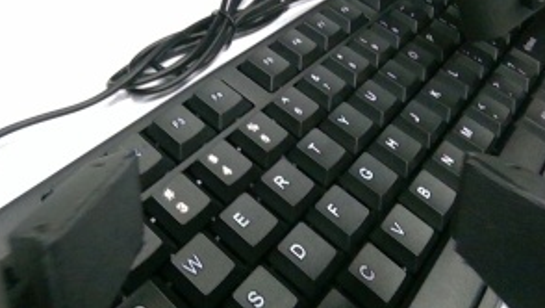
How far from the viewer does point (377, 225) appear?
0.441ft

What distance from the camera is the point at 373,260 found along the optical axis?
0.398ft

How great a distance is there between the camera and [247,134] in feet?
0.46

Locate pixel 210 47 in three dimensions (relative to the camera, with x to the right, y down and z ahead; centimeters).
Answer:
(-2.8, -4.8, 18.0)

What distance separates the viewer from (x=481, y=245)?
8.2cm

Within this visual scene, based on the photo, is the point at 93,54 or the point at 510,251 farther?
the point at 93,54

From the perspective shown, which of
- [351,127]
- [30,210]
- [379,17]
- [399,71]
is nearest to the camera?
[30,210]

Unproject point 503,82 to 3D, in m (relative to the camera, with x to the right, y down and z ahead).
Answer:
(0.103, -0.032, 0.181)

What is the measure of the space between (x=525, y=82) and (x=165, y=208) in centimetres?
16.8

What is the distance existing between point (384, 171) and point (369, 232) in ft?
0.07

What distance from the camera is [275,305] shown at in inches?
4.29

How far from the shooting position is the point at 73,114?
15.4 cm

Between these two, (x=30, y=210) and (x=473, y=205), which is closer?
(x=473, y=205)

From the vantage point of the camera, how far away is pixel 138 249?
8.6 cm

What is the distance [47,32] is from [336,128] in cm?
14.4

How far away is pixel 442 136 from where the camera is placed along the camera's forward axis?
162 mm

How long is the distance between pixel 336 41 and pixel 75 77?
0.12 m

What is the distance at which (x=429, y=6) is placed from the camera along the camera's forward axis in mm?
208

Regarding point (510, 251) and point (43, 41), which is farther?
point (43, 41)

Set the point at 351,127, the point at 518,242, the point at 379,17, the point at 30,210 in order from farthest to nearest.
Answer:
the point at 379,17 > the point at 351,127 > the point at 30,210 > the point at 518,242

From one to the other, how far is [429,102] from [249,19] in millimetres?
97

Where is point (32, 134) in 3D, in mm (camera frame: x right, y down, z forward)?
(-93, -8, 153)
